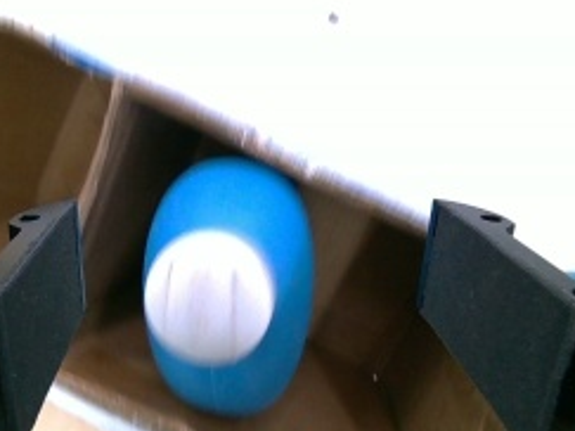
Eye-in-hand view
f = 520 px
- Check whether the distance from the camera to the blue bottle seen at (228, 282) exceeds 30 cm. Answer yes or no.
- No.
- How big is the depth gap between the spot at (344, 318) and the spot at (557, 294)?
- The spot at (344, 318) is farther by 24.3 cm.
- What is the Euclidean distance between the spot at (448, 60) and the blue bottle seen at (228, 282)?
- It's about 23.4 cm.
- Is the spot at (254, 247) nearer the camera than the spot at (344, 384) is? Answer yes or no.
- Yes.
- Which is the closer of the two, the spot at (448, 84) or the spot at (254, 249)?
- The spot at (254, 249) sits closer.
